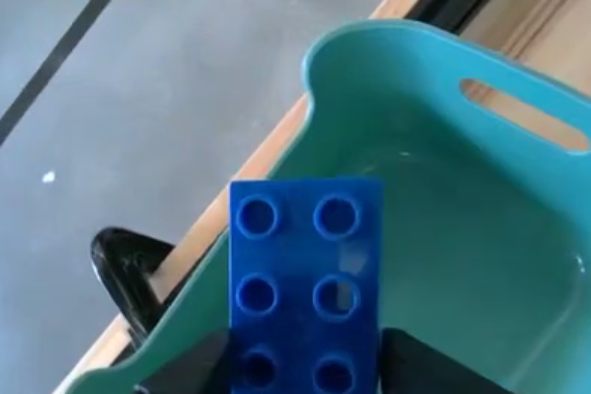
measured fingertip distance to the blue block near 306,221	3.1 cm
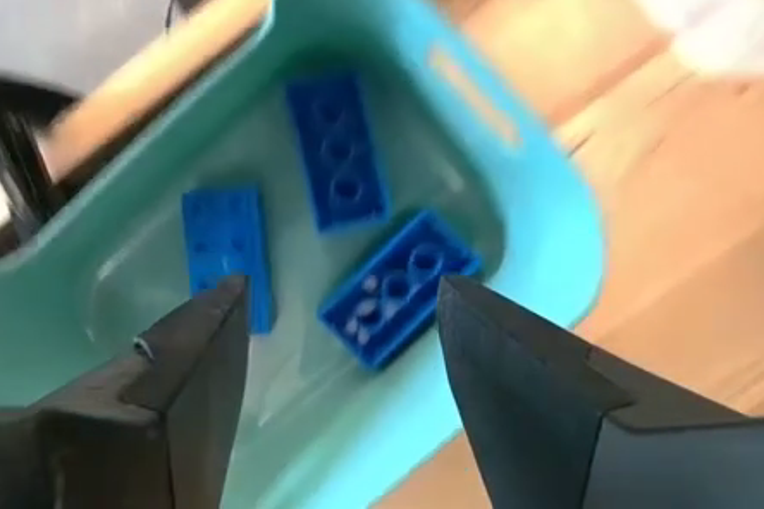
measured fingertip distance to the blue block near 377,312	12.9 cm
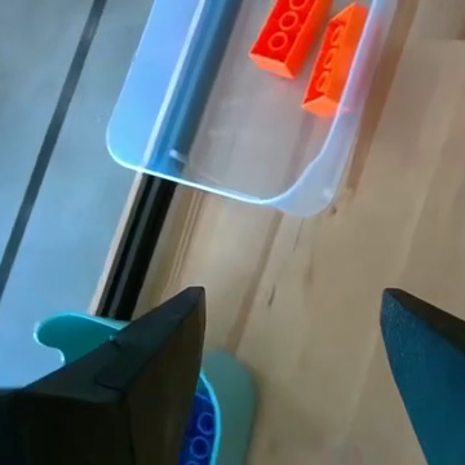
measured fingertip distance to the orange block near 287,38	24.0 cm
